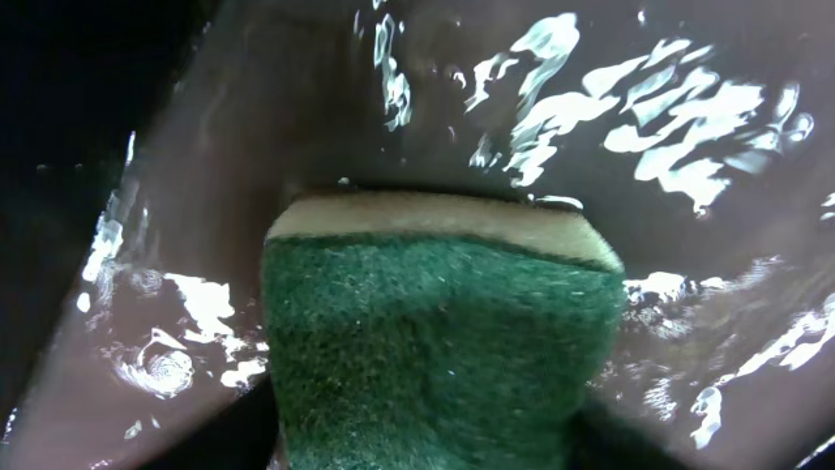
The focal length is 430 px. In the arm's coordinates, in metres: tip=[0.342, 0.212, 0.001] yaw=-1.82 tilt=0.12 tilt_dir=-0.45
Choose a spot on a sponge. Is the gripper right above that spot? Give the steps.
Sponge: at (445, 298)
Spot straight below the gripper: (415, 386)
Error right in the image ≈ 0.004 m
Error up in the image ≈ 0.031 m
Image right, in the arm's axes = (cos(yaw), sin(yaw)) = (cos(-1.82), sin(-1.82)) = (-0.247, -0.969)
Image up, in the arm's axes = (-sin(yaw), cos(yaw)) = (0.969, -0.247)
Move = error right × image right + error up × image up = 0.004 × (-0.247, -0.969) + 0.031 × (0.969, -0.247) = (0.029, -0.012) m
Goal = tip + move = (0.342, 0.212) + (0.029, -0.012) = (0.371, 0.200) m
Length of the move = √(0.029² + (-0.012)²) = 0.031 m
Lined up (within 0.02 m)? 0.031 ≥ 0.02, so no
